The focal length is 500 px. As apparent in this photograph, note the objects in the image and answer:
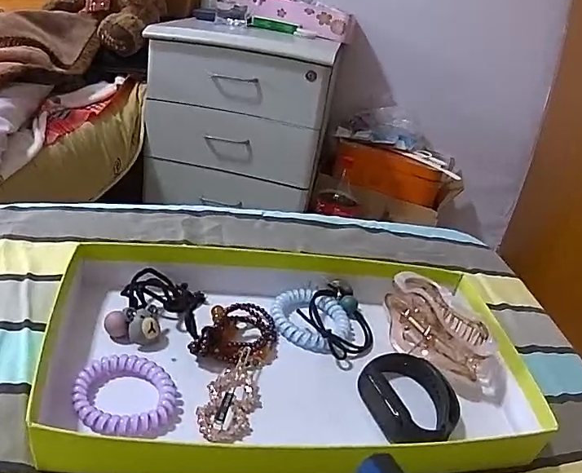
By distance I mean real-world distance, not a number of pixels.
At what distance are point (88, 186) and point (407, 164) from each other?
31.05 inches

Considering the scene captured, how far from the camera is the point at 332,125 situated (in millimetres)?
1438

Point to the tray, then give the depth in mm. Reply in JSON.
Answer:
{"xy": [289, 464], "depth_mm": 204}

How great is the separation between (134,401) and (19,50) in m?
0.943

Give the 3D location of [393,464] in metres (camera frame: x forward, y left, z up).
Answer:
(0.105, -0.025, -0.050)

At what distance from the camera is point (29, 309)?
27.8 centimetres

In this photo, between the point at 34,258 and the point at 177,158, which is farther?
the point at 177,158

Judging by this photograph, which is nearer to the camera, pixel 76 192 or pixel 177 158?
pixel 76 192

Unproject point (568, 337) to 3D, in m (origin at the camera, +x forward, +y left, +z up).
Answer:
(0.905, -0.581, -0.173)

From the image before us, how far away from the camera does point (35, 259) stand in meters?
0.324

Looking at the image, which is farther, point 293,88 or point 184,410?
point 293,88

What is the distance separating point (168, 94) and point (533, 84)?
104.4 centimetres

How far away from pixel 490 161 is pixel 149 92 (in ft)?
3.296

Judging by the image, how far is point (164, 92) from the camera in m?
1.045

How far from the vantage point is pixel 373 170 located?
1294 millimetres

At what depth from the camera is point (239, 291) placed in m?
0.333

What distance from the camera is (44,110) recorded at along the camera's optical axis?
0.879 metres

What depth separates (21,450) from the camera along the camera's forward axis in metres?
0.192
